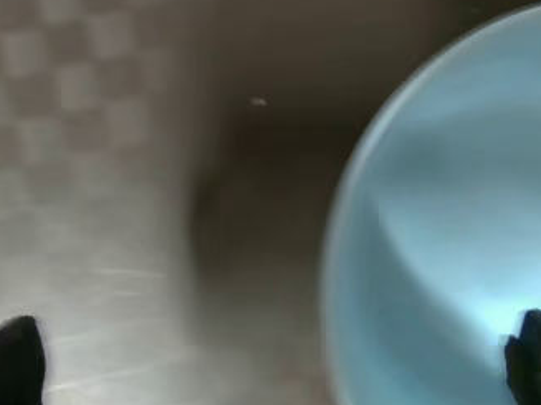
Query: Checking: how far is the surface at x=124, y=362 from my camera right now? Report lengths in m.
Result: 0.156 m.
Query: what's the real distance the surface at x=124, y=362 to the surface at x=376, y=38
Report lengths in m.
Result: 0.118 m.
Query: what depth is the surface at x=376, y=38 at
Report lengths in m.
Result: 0.154 m.
